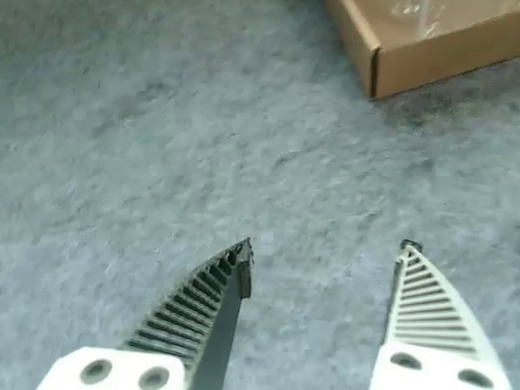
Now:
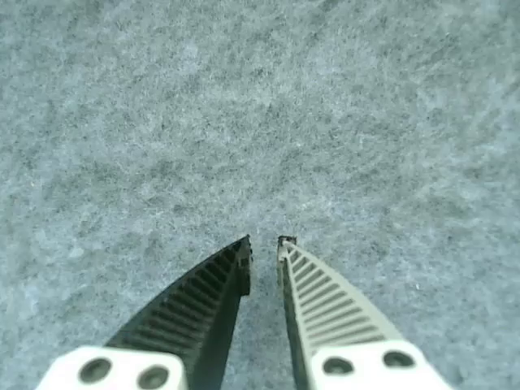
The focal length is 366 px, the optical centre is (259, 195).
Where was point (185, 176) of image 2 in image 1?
[255, 335]
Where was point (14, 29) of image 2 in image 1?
[142, 207]
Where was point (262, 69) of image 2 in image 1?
[320, 258]
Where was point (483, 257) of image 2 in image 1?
out of view
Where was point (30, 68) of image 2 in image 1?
[149, 237]
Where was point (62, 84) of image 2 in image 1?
[171, 251]
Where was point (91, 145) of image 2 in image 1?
hidden
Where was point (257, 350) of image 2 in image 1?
out of view
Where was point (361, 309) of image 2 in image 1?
on the gripper
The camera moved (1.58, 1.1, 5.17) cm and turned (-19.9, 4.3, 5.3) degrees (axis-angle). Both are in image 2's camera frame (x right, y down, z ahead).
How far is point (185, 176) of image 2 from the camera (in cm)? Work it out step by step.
Match in image 1: (255, 335)
Lens distortion: small
Corrected for the turn = (255, 335) rotated by (19.9, -4.3, -5.3) degrees = (235, 203)
Shift in x = 235 - 185 = 50 px
Pixels from centre = 235 - 259 = -24 px
Depth = (focal length * move right - pixels from centre * move ahead) / shift = (366 * 1.58 - (-24) * 5.17) / 50 = (578.28 - (-124.08)) / 50 = 702.36 / 50 = 14.0 cm
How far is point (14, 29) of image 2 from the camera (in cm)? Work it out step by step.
Match in image 1: (142, 207)
Lens distortion: small
Corrected for the turn = (142, 207) rotated by (19.9, -4.3, -5.3) degrees = (100, 88)
Shift in x = 100 - 14 = 86 px
Pixels from centre = 100 - 259 = -159 px
Depth = (focal length * move right - pixels from centre * move ahead) / shift = (366 * 1.58 - (-159) * 5.17) / 86 = (578.28 - (-822.03)) / 86 = 1400.31 / 86 = 16.3 cm
